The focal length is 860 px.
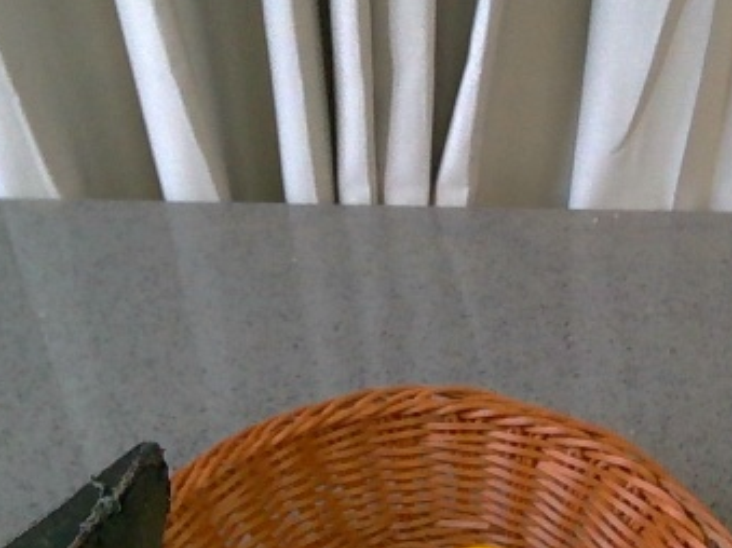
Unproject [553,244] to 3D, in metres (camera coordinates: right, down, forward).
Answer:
(0.130, -0.020, 0.585)

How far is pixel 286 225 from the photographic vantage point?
63.2 centimetres

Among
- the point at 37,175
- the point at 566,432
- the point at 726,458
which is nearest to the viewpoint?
the point at 566,432

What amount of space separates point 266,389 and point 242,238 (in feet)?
0.556

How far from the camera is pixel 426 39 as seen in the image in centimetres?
55.8

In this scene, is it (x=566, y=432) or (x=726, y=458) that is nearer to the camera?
(x=566, y=432)

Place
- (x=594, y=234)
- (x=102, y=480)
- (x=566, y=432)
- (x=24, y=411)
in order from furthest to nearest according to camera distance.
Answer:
(x=594, y=234)
(x=24, y=411)
(x=566, y=432)
(x=102, y=480)

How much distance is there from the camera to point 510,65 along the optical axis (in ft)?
1.884

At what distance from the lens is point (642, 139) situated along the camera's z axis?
1.882ft

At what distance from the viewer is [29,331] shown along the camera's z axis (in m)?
0.544

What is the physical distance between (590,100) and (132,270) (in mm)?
328

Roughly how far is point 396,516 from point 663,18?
0.343m

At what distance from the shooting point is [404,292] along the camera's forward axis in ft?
1.802

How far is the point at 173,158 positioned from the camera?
2.151 feet

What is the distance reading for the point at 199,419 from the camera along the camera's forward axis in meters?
0.464

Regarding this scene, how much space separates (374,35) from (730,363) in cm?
30.6

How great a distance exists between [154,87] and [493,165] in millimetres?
246

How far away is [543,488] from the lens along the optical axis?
346mm

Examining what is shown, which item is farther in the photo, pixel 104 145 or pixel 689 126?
pixel 104 145

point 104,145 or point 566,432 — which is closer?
point 566,432

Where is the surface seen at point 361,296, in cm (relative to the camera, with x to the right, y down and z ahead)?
(-0.2, 1.4, 55.0)

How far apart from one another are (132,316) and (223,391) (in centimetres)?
10.3

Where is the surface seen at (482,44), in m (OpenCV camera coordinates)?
(0.075, -0.147, 0.547)
